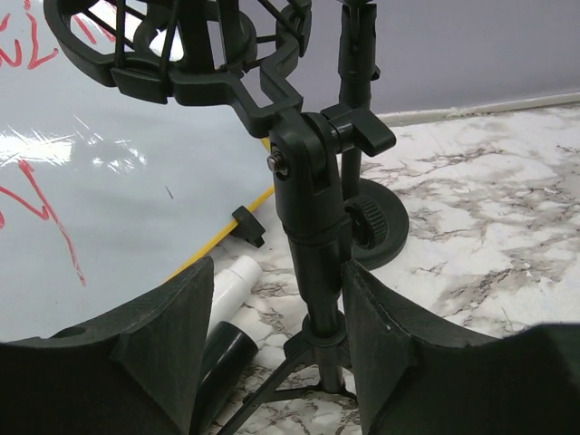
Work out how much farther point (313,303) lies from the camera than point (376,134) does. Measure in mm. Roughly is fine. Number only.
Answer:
42
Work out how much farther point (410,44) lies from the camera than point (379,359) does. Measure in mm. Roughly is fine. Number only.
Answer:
335
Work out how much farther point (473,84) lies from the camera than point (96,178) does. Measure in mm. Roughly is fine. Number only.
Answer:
212
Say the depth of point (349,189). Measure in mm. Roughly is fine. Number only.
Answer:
292
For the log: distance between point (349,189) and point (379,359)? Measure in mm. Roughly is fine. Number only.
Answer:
215
